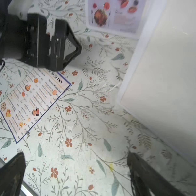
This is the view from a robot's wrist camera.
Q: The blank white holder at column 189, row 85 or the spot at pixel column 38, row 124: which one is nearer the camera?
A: The blank white holder at column 189, row 85
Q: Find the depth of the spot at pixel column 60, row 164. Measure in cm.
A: 22.9 centimetres
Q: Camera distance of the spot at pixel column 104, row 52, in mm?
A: 318 millimetres
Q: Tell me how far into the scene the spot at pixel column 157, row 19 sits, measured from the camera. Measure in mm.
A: 119 millimetres
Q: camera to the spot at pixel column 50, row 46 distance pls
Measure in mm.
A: 158 millimetres
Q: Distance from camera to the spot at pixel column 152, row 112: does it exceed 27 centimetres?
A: No
